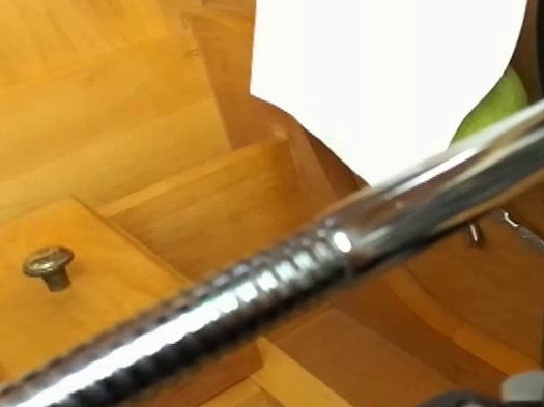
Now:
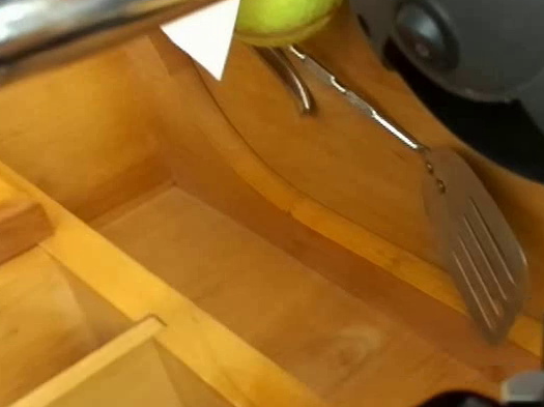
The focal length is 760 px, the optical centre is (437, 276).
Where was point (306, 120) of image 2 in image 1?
[472, 251]
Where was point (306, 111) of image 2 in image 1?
[473, 243]
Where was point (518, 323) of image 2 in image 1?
out of view
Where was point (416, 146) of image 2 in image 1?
out of view
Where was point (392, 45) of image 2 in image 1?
out of view
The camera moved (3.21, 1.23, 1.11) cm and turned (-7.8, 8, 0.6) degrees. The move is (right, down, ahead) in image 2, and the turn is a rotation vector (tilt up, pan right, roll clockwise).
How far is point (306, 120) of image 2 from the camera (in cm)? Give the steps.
In image 1: (472, 251)
Lens distortion: small
Corrected for the turn = (472, 251) rotated by (7.8, -8, -0.6) degrees = (364, 146)
Parallax in x = 364 − 306 = 58 px
Pixels from centre = 364 − 437 = -73 px
Depth = (focal length × move right − pixels from centre × move ahead) / parallax = (760 × 3.21 − (-73) × 1.11) / 58 = (2439.6 − (-81.03)) / 58 = 2520.63 / 58 = 43.5 cm
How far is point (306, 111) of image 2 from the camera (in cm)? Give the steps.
In image 1: (473, 243)
Lens distortion: small
Corrected for the turn = (473, 243) rotated by (7.8, -8, -0.6) degrees = (365, 138)
Parallax in x = 365 − 306 = 59 px
Pixels from centre = 365 − 437 = -72 px
Depth = (focal length × move right − pixels from centre × move ahead) / parallax = (760 × 3.21 − (-72) × 1.11) / 59 = (2439.6 − (-79.92)) / 59 = 2519.52 / 59 = 42.7 cm
